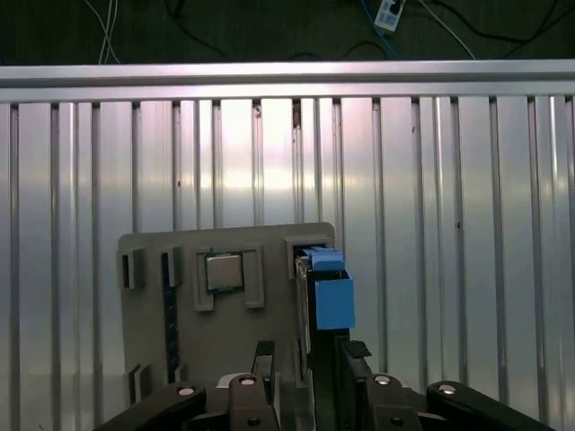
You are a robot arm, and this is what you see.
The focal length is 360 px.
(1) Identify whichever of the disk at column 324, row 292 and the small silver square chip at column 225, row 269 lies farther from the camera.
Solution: small silver square chip
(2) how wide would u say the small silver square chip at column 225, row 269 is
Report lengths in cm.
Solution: 3.3
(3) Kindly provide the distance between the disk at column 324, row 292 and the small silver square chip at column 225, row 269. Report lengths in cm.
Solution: 16.1
